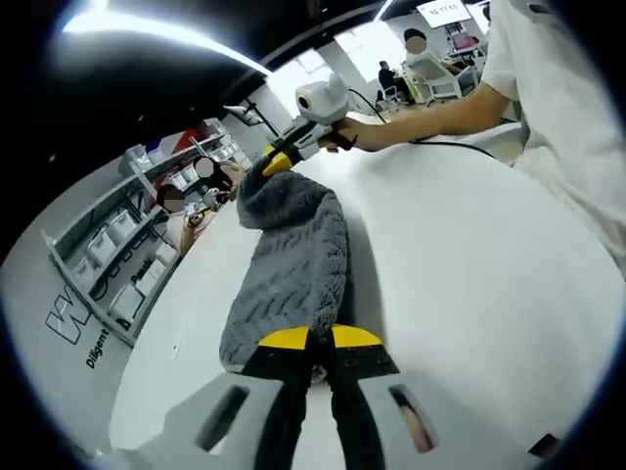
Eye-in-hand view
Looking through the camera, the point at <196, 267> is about 0.63 meters away.
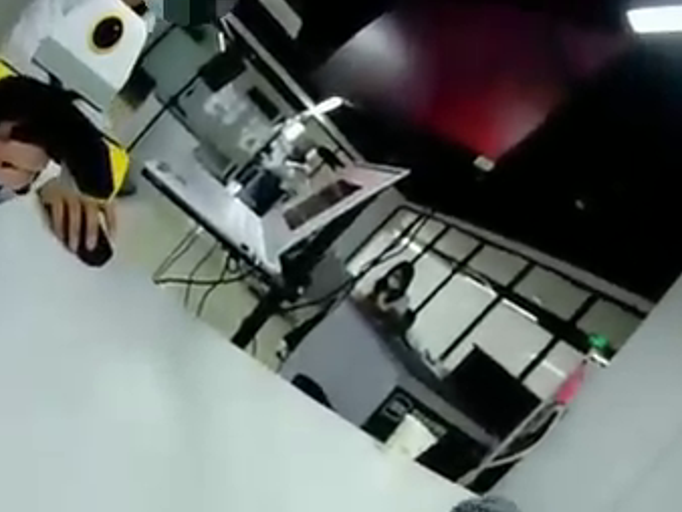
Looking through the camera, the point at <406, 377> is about 2.17 meters away.
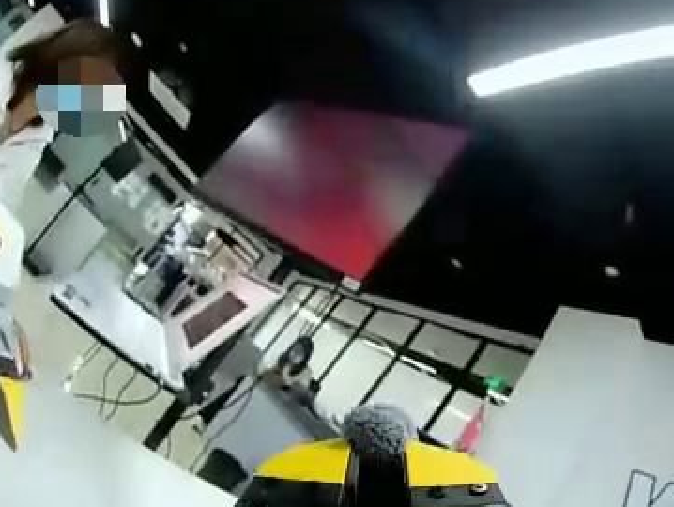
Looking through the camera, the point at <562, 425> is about 2.23 meters away.
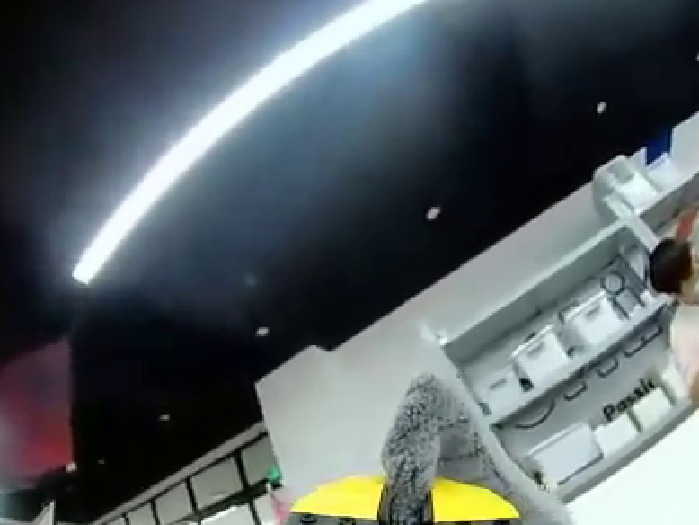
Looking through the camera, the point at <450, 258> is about 3.17 meters away.
